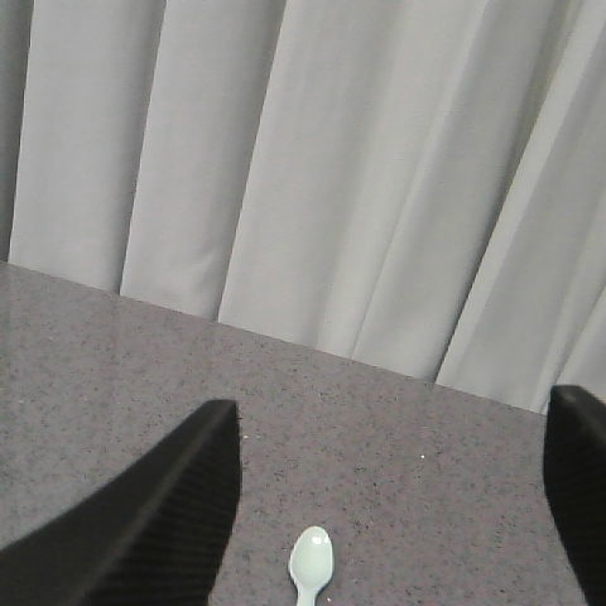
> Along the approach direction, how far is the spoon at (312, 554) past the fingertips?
10.4 in forward.
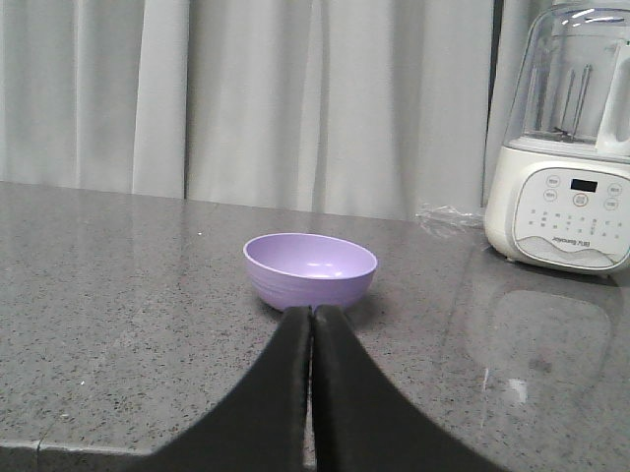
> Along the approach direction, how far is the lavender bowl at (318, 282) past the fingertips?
10.7 in forward.
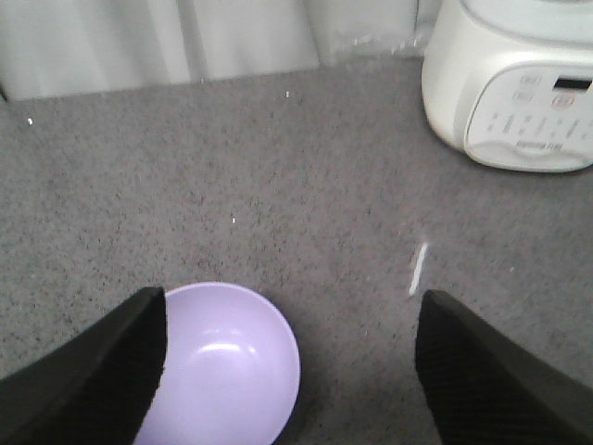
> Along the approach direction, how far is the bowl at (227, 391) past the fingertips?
6.8 in forward.
